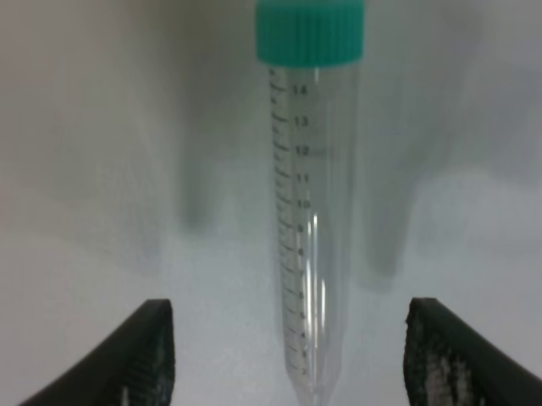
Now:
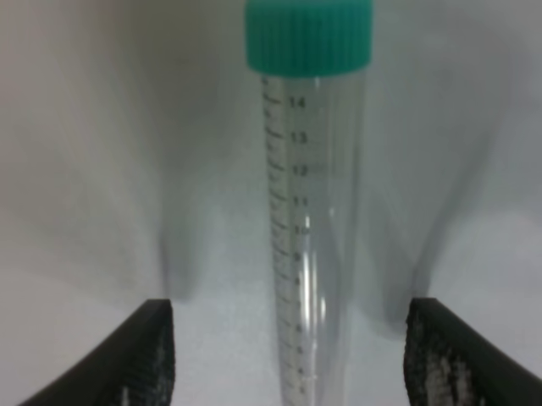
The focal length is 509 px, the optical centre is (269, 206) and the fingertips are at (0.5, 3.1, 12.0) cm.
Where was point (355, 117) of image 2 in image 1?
[351, 107]
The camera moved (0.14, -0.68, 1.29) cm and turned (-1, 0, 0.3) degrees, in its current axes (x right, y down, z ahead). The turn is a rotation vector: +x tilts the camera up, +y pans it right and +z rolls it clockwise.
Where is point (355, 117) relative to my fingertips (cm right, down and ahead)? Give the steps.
Same point in image 1: (351, 107)
Lens distortion: small
Without the rotation = (351, 107) rotated by (1, 0, -0.3) degrees = (351, 97)
Parallax in y = 97 − 117 = -20 px
Pixels from centre = 97 − 206 = -109 px
Depth = (focal length × move down − pixels from centre × move ahead) ÷ parallax = (509 × (-0.68) − (-109) × 1.29) ÷ (-20) = (-346.12 − (-140.61)) ÷ (-20) = -205.51 ÷ (-20) = 10.3 cm
Right of the camera = (x − centre x) × depth ÷ focal length = (355 − 269) × 10.3 ÷ 509 = 1.7 cm
Down from the camera = (y − centre y) × depth ÷ focal length = (117 − 206) × 10.3 ÷ 509 = -1.8 cm
Offset = (right, down, depth) − fingertips = (1.7, -1.8, 10.3) − (0.5, 3.1, 12.0) = (1.2, -4.9, -1.7) cm
Between the fingers? no
